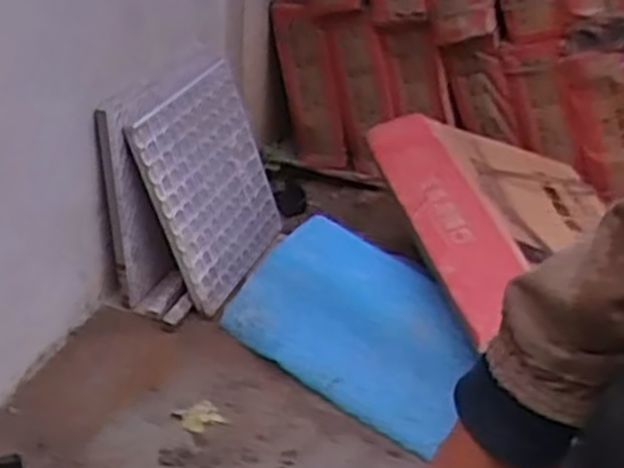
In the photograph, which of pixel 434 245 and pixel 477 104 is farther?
pixel 477 104

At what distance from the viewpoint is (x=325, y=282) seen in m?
1.144

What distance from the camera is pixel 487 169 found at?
4.141 ft

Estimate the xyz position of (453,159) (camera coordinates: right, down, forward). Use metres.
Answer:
(0.195, -0.103, 1.237)

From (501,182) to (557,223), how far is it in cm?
11.4

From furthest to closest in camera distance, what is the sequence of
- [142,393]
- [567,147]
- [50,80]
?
[567,147] → [142,393] → [50,80]

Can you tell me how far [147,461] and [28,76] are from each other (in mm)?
452

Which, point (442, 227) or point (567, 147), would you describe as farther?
point (567, 147)

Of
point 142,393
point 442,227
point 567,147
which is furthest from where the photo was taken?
point 567,147

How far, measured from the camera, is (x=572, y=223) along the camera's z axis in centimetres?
132.1

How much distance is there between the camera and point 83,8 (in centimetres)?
94.6

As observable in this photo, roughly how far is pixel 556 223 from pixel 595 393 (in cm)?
82.2

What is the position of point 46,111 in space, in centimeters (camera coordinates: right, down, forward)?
(-30.2, -14.0, 92.0)

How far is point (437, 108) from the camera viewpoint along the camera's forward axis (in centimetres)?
151.3

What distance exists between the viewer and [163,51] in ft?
3.708

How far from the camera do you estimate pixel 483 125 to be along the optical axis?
148.6 centimetres

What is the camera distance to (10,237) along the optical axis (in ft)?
3.091

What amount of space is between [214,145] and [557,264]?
2.551ft

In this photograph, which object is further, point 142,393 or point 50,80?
point 142,393

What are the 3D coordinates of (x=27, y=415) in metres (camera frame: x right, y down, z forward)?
(-0.340, 0.217, 0.946)

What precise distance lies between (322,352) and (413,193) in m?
0.268

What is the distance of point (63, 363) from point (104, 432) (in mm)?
129

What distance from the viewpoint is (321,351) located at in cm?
108.8
